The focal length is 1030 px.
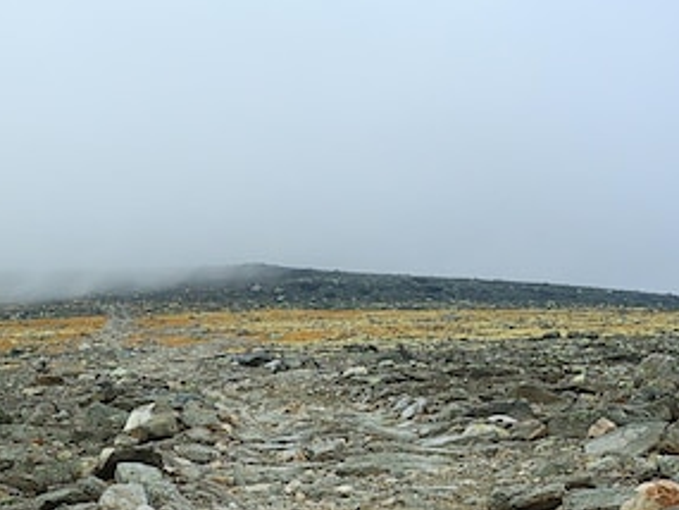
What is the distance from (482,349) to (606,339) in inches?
307

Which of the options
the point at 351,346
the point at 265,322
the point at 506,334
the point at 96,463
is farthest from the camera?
the point at 265,322

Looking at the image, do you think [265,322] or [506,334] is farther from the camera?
[265,322]

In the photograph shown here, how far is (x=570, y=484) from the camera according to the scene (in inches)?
501

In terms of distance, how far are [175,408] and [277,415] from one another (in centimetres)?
320

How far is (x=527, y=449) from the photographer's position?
51.9 feet

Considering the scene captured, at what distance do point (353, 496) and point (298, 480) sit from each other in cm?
159

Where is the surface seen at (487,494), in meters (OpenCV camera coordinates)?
(1.88, 3.09, 13.50)

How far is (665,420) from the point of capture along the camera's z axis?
15852 millimetres

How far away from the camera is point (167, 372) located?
31.2 meters

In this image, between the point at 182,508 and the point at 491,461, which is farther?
the point at 491,461

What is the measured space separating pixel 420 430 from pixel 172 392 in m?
6.83

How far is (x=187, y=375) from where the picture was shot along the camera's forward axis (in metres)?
30.4

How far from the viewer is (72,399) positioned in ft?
73.6

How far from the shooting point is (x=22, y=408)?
66.5ft

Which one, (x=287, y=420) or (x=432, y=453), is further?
(x=287, y=420)

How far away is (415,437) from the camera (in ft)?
59.7

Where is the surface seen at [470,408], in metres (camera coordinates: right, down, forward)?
(2.32, 2.77, 18.90)

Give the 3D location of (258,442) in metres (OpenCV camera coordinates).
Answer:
(-1.48, 3.43, 18.76)

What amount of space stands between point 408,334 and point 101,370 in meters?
27.8

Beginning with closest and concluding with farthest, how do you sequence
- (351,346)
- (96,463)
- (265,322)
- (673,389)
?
(96,463), (673,389), (351,346), (265,322)

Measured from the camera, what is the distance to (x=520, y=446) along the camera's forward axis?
16041mm

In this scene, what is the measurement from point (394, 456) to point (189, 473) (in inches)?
130
